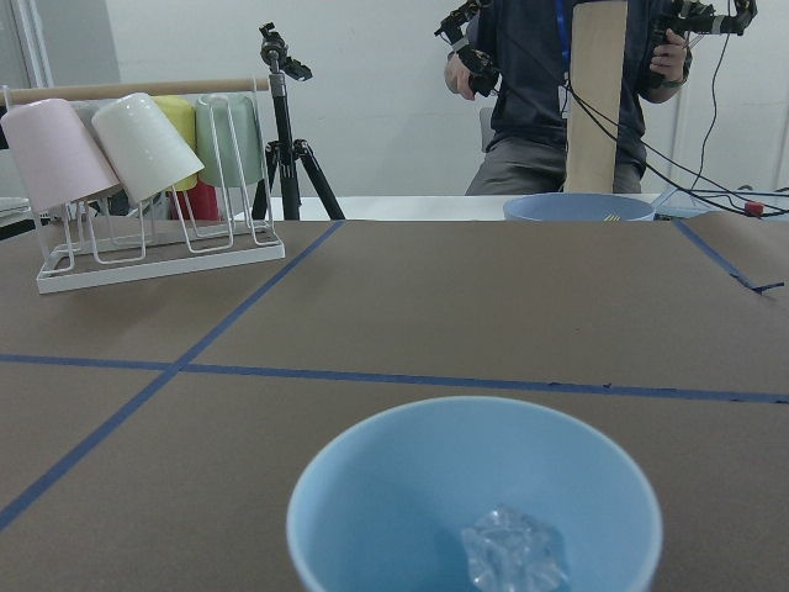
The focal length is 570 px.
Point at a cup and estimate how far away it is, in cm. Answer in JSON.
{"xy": [475, 495], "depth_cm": 20.3}
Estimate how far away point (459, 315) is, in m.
0.43
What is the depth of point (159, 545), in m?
0.23
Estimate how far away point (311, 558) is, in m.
0.17
